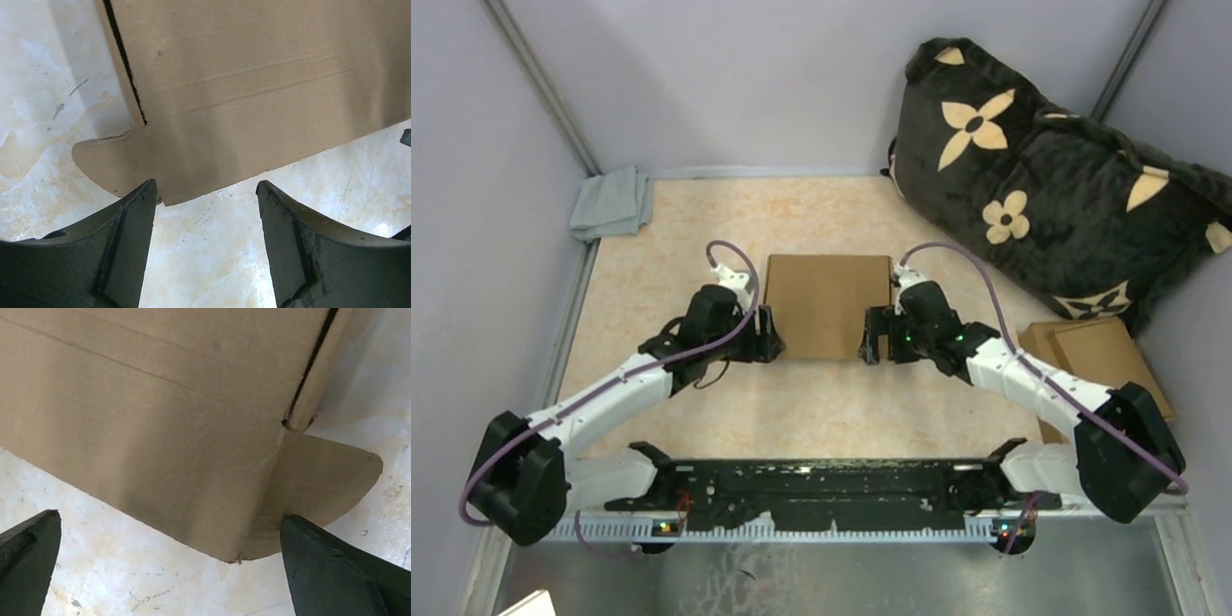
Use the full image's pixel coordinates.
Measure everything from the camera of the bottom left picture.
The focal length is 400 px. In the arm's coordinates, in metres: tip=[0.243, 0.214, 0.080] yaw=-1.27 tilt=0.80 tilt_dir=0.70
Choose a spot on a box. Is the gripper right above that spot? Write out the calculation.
Box: at (117, 358)
Where the gripper would land: (173, 519)
Error right in the image ≈ -0.021 m
Error up in the image ≈ 0.062 m
Image right, in the arm's axes = (cos(yaw), sin(yaw)) = (cos(-1.27), sin(-1.27)) = (0.296, -0.955)
Image up, in the arm's axes = (-sin(yaw), cos(yaw)) = (0.955, 0.296)
Move = error right × image right + error up × image up = -0.021 × (0.296, -0.955) + 0.062 × (0.955, 0.296) = (0.053, 0.038) m
New position = tip + move = (0.243, 0.214) + (0.053, 0.038) = (0.296, 0.252) m
Length of the move = √(0.053² + 0.038²) = 0.065 m
Lined up (within 0.02 m)? 0.065 ≥ 0.02, so no
